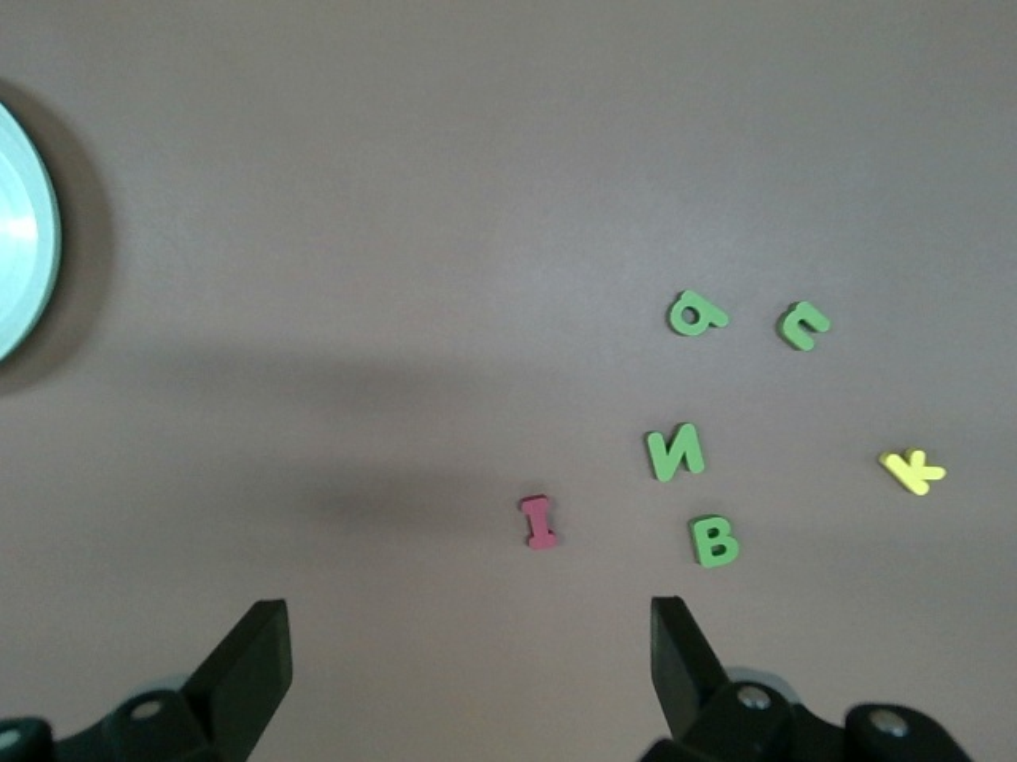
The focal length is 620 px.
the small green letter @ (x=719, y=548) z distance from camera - 0.386 m
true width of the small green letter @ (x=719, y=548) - 0.025 m
